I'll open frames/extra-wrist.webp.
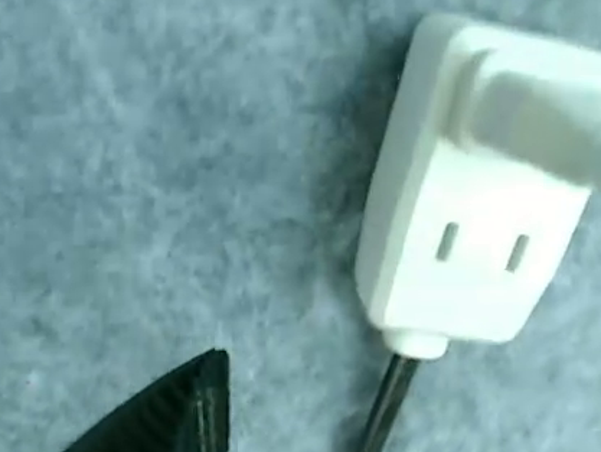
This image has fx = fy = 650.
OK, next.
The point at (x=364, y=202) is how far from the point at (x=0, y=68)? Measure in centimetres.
roughly 6.6 cm
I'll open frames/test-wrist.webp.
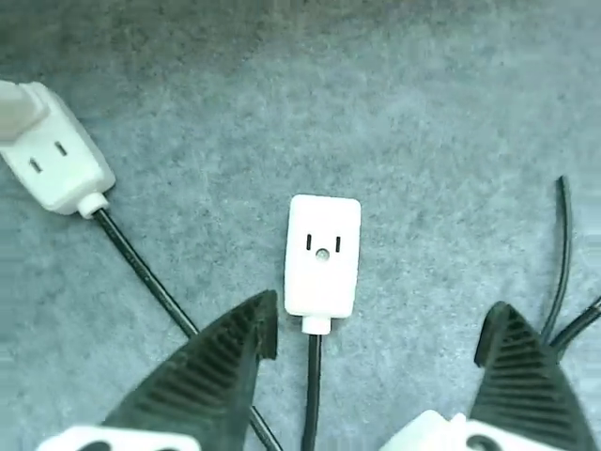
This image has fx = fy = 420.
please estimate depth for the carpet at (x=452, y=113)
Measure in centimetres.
roughly 21.0 cm
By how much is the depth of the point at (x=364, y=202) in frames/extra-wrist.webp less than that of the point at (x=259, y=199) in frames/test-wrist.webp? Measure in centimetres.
7.8 cm
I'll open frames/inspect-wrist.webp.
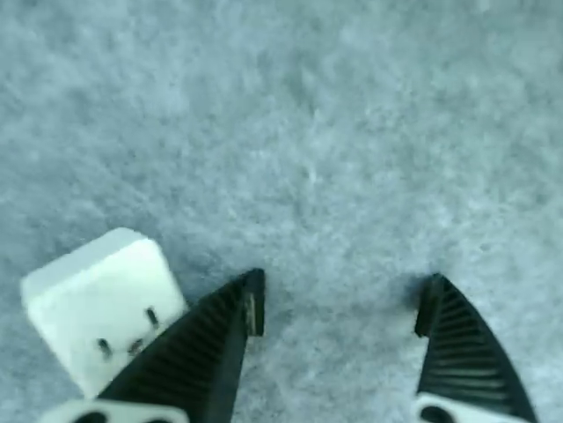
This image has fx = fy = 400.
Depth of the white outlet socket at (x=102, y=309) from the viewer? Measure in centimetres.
roughly 9.6 cm
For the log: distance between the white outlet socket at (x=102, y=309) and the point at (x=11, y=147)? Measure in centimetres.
roughly 4.5 cm
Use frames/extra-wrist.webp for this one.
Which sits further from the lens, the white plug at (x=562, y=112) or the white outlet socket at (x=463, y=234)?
the white outlet socket
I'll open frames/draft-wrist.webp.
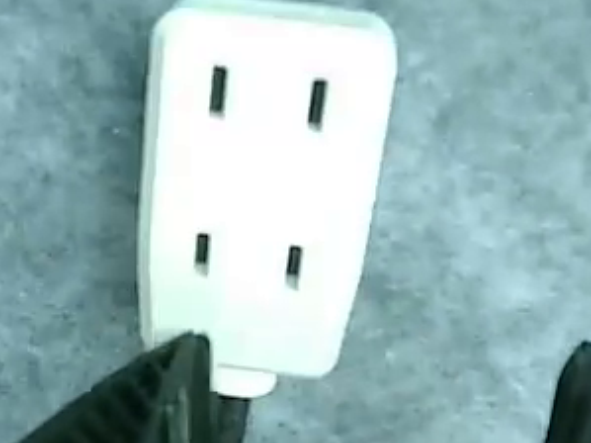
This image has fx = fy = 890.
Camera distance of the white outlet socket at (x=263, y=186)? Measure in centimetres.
roughly 11.3 cm
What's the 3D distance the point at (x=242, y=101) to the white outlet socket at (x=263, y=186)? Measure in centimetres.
roughly 1.1 cm
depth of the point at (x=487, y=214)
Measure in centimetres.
roughly 13.5 cm
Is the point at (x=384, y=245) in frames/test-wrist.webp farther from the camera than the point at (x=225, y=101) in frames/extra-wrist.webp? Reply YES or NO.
YES
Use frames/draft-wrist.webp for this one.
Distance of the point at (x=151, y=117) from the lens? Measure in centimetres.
roughly 11.2 cm
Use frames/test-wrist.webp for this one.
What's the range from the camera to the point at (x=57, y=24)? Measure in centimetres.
roughly 20.5 cm
